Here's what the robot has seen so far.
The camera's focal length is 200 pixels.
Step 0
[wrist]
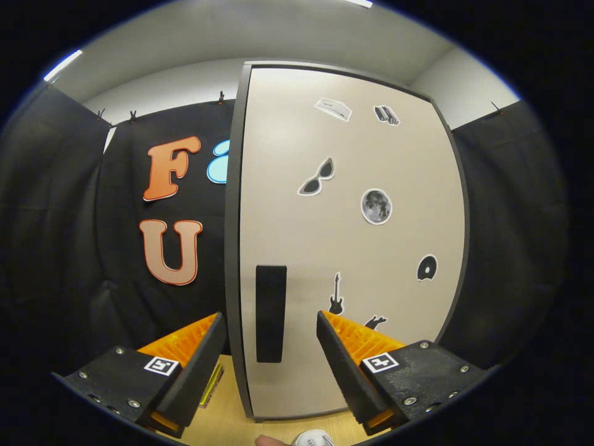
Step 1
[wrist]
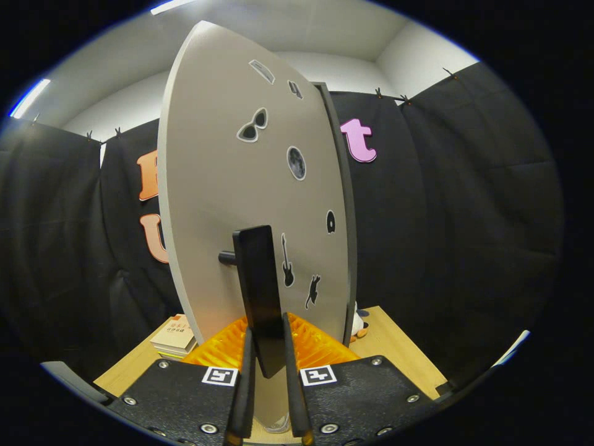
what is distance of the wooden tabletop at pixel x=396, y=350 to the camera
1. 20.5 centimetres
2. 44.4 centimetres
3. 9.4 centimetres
2
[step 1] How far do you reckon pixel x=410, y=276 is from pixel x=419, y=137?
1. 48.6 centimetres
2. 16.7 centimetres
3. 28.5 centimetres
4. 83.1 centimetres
4
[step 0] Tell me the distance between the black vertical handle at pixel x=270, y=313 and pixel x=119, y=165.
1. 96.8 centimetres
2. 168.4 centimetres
1
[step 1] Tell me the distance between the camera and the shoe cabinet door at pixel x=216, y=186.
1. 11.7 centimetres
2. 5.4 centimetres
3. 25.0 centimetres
1
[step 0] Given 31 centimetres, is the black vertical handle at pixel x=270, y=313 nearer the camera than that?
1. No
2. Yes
2
